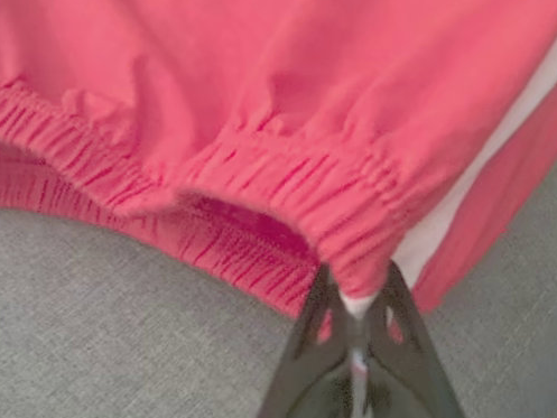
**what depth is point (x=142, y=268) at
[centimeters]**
Approximately 19.1 cm.

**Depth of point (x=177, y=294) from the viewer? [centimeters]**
About 18.7 cm.

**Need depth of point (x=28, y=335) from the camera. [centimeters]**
17.8 cm from the camera.

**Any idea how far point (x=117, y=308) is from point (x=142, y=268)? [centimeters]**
roughly 1.5 cm

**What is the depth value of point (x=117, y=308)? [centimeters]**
Looks like 18.4 cm.

